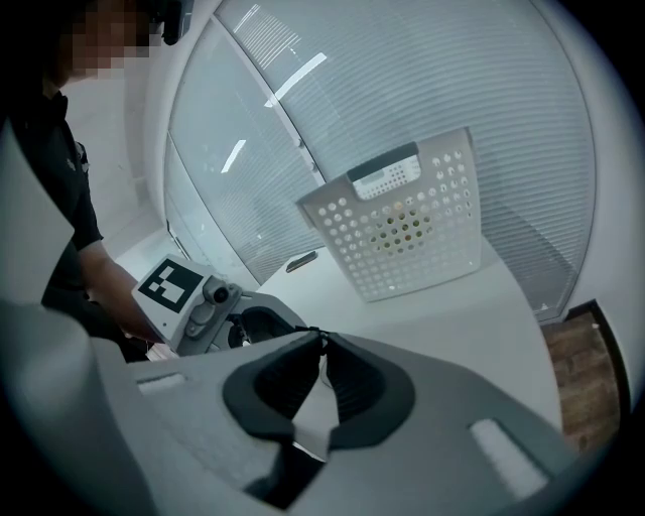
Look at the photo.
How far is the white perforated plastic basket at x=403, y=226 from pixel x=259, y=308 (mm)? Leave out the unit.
207
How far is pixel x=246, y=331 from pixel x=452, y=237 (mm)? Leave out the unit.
297
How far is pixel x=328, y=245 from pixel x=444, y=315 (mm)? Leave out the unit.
199
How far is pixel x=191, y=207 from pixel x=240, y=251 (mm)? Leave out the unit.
824
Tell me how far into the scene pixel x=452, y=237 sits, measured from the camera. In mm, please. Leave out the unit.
173
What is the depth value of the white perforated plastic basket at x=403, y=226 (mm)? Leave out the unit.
183
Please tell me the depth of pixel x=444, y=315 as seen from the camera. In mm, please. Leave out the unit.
171
